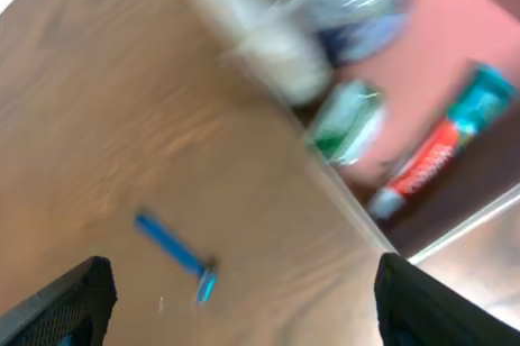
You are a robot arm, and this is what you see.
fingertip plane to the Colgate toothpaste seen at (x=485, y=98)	210 millimeters.
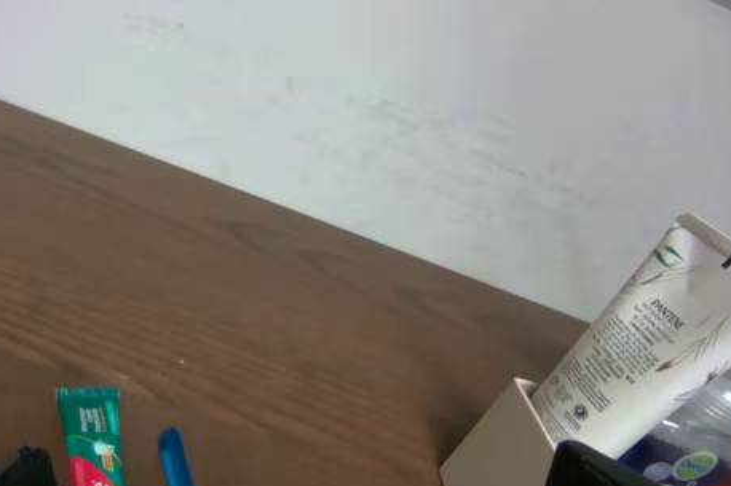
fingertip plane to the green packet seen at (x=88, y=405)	155 millimeters.
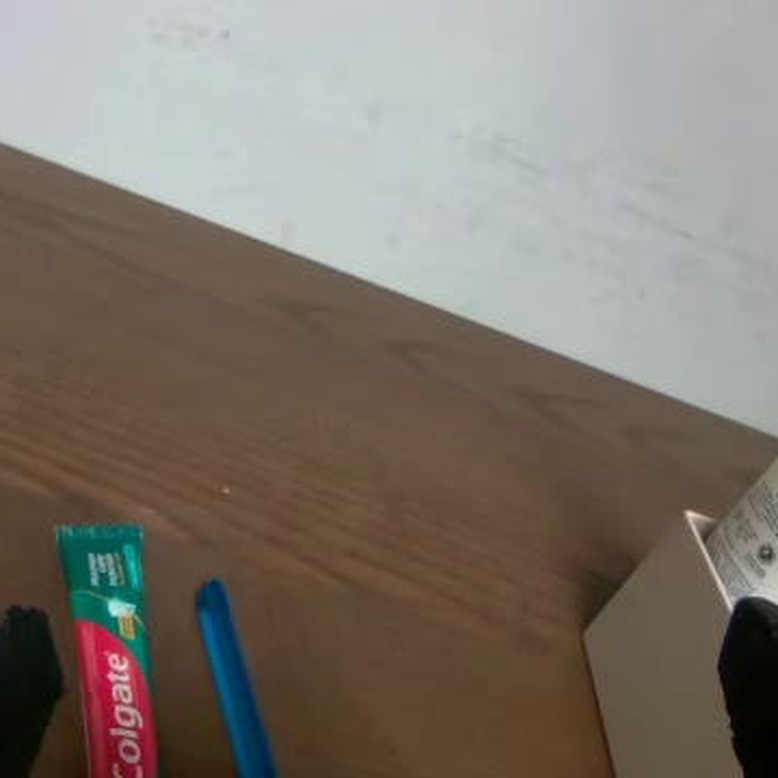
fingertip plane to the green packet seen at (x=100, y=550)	155 millimeters.
